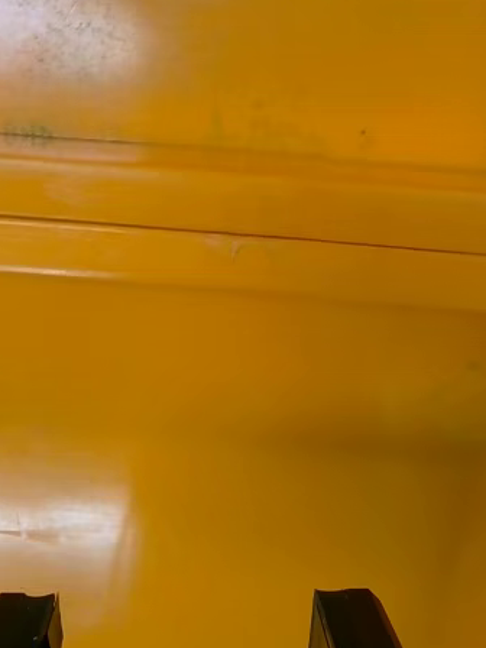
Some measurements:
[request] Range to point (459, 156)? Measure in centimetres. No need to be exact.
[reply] 21 centimetres.
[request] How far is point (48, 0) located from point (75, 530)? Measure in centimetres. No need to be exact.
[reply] 21 centimetres.
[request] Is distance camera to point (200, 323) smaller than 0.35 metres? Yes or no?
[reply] Yes.
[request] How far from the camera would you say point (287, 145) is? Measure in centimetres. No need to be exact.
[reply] 21 centimetres.
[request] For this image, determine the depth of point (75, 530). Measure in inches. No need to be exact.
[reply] 10 inches.
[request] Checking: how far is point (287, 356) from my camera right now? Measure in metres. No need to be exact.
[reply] 0.23 metres.
